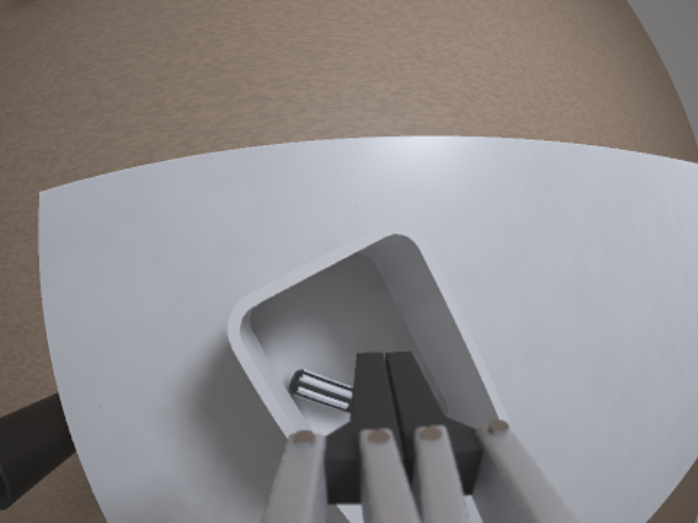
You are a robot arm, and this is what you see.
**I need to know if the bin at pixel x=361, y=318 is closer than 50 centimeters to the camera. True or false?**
True.

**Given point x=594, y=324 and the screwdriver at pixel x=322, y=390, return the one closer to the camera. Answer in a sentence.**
Of point x=594, y=324 and the screwdriver at pixel x=322, y=390, the one in front from the camera's view is the screwdriver at pixel x=322, y=390.

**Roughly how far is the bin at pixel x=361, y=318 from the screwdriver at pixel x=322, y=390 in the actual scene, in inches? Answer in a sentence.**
distance from the bin at pixel x=361, y=318 to the screwdriver at pixel x=322, y=390 is roughly 2.6 inches

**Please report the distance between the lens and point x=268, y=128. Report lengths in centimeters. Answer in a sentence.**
Point x=268, y=128 is at a depth of 112.1 centimeters.

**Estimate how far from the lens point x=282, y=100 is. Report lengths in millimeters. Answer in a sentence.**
The z-distance from the camera to point x=282, y=100 is 1144 millimeters.

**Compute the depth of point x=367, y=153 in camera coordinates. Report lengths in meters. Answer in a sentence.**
The camera sees point x=367, y=153 at a depth of 0.294 meters.

